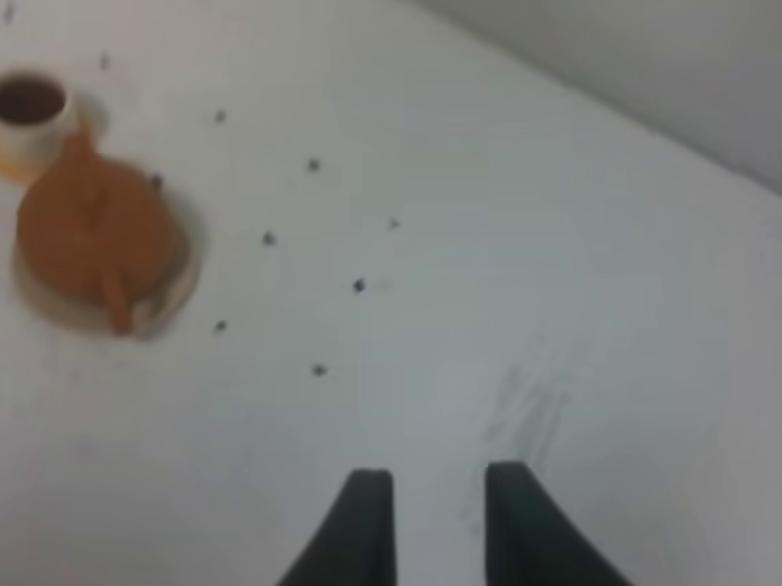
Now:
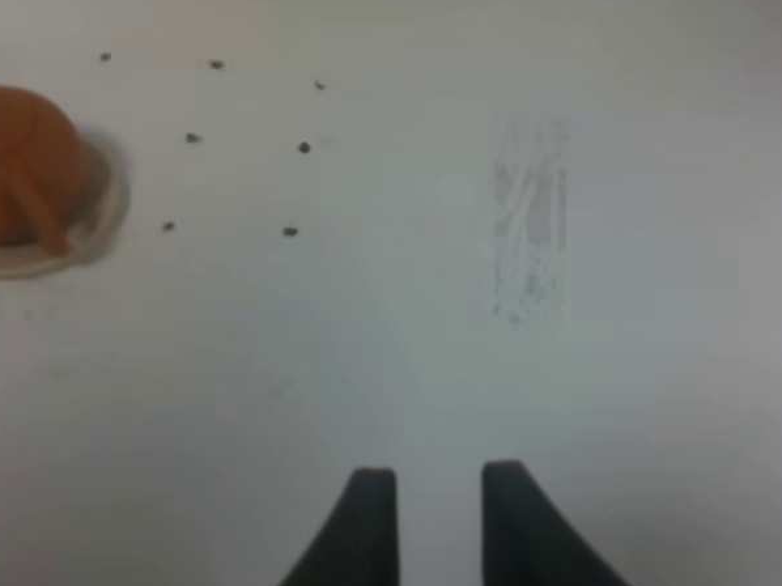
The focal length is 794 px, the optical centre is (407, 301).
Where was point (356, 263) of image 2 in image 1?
[365, 420]
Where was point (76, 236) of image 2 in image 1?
[142, 314]
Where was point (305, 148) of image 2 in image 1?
[360, 286]
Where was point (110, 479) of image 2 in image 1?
[104, 558]
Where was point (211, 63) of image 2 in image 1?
[311, 164]
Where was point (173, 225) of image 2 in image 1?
[225, 325]
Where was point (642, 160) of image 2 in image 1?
[637, 405]
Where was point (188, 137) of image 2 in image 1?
[265, 238]
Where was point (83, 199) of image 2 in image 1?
[158, 279]
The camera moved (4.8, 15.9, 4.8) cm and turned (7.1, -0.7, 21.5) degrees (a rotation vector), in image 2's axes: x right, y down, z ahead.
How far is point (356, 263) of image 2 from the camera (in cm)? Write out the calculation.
Same point in image 1: (365, 420)
Lens distortion: small
With the camera's turn undone = (365, 420) rotated by (-7.1, 0.7, -21.5) degrees = (440, 526)
Disparity in y = 526 − 263 = 263 px
Pixels from centre = 526 − 301 = 225 px
Depth = (focal length × move down − pixels from centre × move ahead) / disparity = (794 × 15.9 − 225 × 4.8) / 263 = (12624.6 − 1080) / 263 = 11544.6 / 263 = 43.9 cm
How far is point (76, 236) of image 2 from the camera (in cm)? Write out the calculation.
Same point in image 1: (142, 314)
Lens distortion: small
With the camera's turn undone = (142, 314) rotated by (-7.1, 0.7, -21.5) degrees = (190, 507)
Disparity in y = 507 − 236 = 271 px
Pixels from centre = 507 − 301 = 206 px
Depth = (focal length × move down − pixels from centre × move ahead) / disparity = (794 × 15.9 − 206 × 4.8) / 271 = (12624.6 − 988.8) / 271 = 11635.8 / 271 = 42.9 cm
